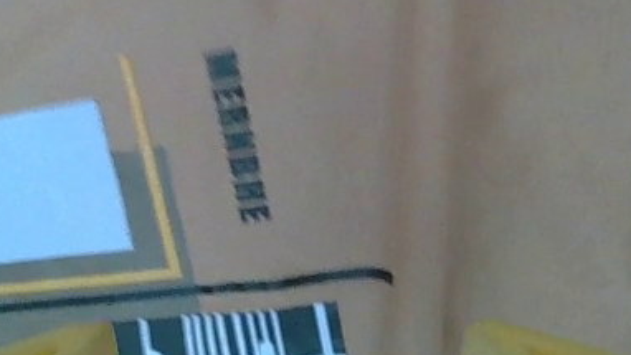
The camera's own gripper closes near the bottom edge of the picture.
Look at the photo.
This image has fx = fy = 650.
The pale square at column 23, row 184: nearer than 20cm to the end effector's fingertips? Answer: Yes.
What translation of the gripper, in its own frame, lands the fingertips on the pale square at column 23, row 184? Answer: Left: 7.4cm, then down: 2.5cm, then forward: 8.4cm.
